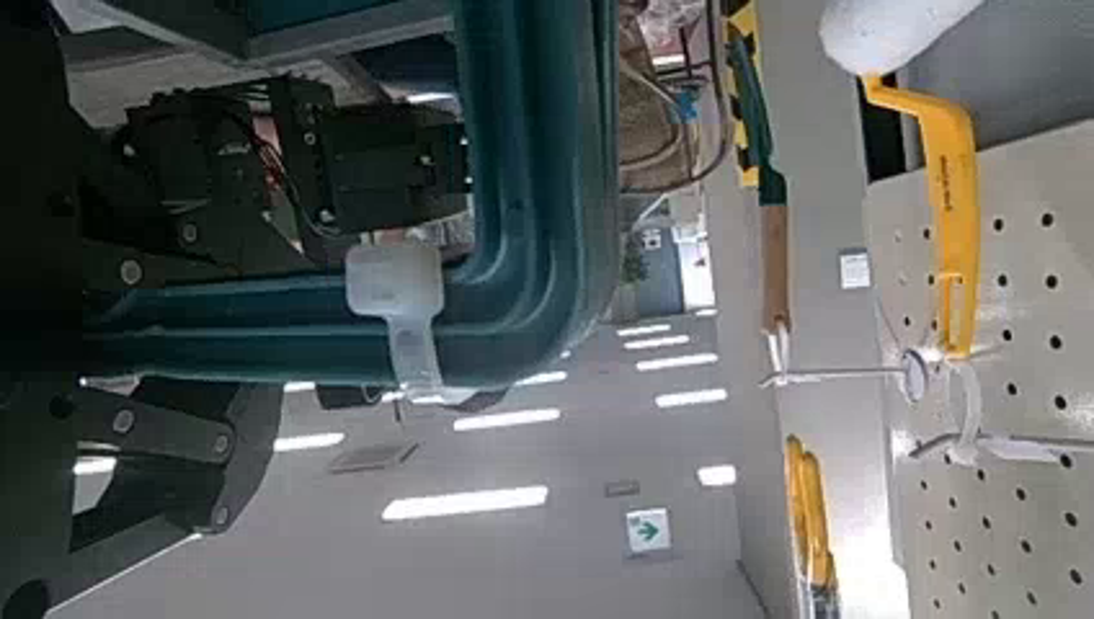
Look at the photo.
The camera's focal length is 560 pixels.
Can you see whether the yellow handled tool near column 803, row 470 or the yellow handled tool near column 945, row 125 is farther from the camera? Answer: yellow handled tool near column 803, row 470
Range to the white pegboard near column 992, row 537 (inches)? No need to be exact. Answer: 13
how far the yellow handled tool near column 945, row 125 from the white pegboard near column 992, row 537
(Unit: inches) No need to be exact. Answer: 10
